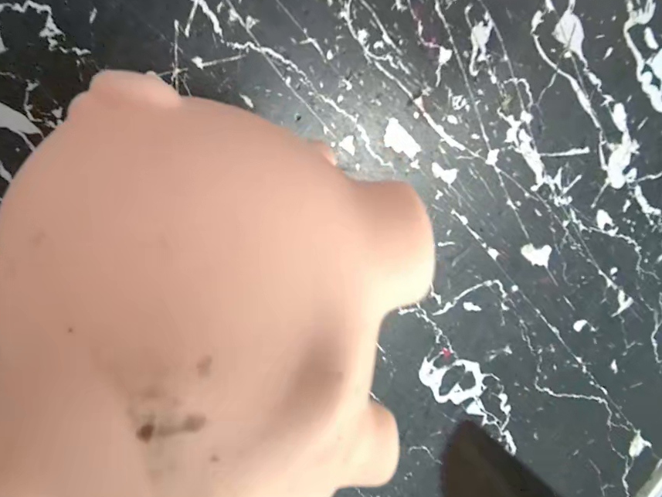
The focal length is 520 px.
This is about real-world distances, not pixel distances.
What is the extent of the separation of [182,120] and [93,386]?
0.176 feet

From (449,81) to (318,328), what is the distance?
151mm

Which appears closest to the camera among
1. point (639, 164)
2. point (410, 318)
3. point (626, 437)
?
point (410, 318)

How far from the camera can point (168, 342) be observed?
3.83 inches

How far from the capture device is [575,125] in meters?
0.271

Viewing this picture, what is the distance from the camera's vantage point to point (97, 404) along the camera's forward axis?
0.318 feet

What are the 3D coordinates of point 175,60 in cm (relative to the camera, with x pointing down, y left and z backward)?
(-6.0, 5.3, -16.5)

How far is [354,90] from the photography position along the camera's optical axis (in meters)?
0.206

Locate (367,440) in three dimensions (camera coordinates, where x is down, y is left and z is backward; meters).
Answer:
(0.040, -0.006, -0.133)

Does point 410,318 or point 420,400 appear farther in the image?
point 420,400

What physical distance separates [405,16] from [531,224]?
0.391 feet

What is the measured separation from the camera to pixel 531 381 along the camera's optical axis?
1.036 feet

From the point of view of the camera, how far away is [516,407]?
31.7 cm

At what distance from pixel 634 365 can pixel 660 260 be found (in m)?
0.059

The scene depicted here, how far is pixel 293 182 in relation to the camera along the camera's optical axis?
4.35 inches

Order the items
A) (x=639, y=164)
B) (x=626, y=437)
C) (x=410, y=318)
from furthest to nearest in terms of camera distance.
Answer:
(x=626, y=437)
(x=639, y=164)
(x=410, y=318)

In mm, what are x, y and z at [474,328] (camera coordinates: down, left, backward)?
(33, -63, -283)

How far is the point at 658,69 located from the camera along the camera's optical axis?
286mm

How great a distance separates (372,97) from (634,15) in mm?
139

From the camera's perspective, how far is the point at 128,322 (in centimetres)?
9.6

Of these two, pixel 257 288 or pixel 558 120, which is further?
pixel 558 120

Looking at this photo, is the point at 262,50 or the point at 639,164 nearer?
the point at 262,50

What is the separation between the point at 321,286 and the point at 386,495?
0.688ft
